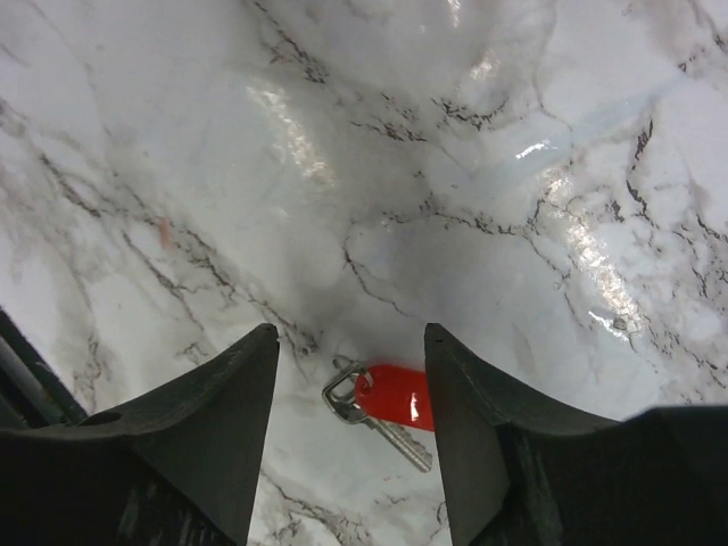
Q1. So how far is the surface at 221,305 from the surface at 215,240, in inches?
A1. 1.0 in

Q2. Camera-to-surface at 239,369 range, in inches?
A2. 4.1 in

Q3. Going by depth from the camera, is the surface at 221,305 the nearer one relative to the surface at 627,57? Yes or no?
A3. No

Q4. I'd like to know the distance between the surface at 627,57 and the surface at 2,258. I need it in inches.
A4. 9.4 in

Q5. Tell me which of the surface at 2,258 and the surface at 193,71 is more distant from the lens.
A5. The surface at 2,258

